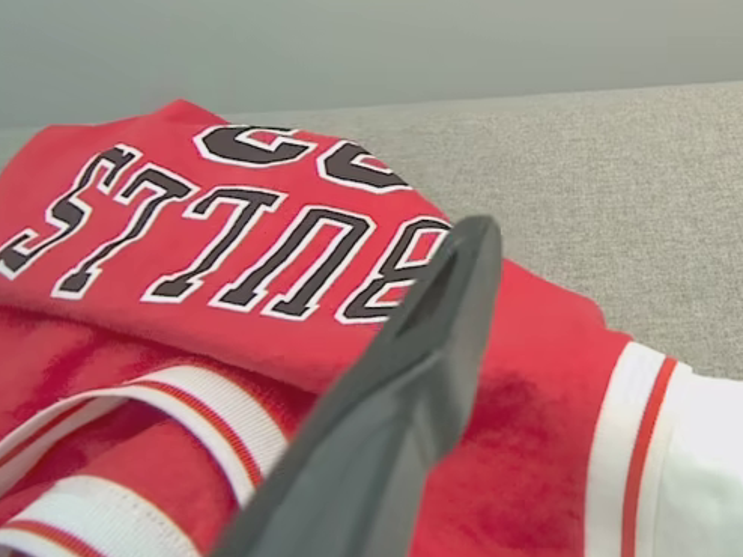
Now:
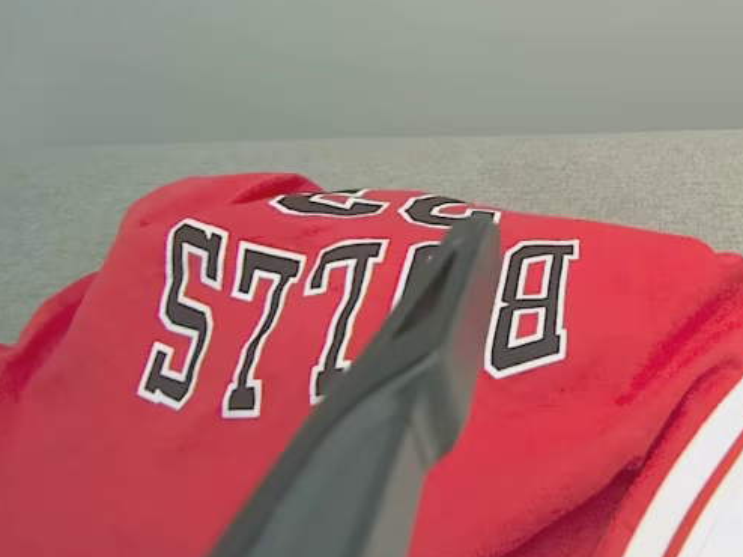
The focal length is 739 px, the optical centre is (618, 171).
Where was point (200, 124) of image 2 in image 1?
[69, 111]
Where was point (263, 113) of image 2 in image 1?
[137, 97]
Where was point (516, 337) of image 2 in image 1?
[380, 287]
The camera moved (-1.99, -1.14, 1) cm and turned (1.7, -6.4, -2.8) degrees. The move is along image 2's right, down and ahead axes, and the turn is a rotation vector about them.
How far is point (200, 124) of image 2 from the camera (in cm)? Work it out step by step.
Match in image 1: (69, 111)
Lens distortion: too large to triangulate
Depth by eye: about 73.1 cm
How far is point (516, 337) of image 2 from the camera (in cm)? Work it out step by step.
Match in image 1: (380, 287)
Lens distortion: small
With the camera's turn undone = (380, 287) rotated by (-1.7, 6.4, 2.8) degrees = (462, 296)
Shift in x = 462 - 516 = -54 px
Pixels from centre = 462 - 618 = -156 px
Depth = (focal length * move right - pixels from centre * move ahead) / shift = (739 * (-1.99) - (-156) * 1) / (-54) = (-1470.61 - (-156)) / (-54) = -1314.61 / (-54) = 24.3 cm
